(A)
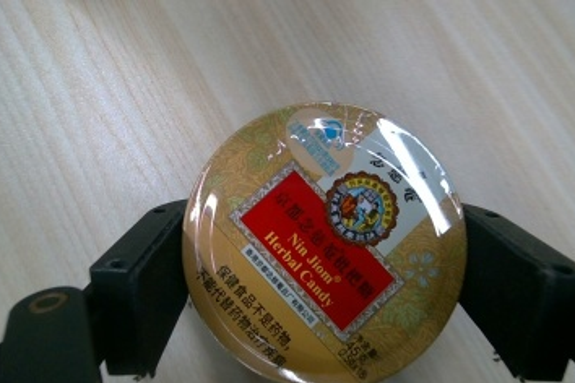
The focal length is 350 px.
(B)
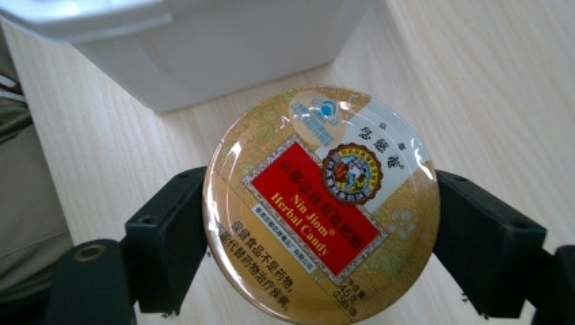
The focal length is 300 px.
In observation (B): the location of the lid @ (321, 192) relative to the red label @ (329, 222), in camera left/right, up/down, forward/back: 0.002 m to the left, 0.008 m up and 0.000 m forward
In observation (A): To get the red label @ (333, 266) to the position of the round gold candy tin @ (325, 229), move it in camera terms 0.002 m to the left, 0.009 m up and 0.000 m forward.
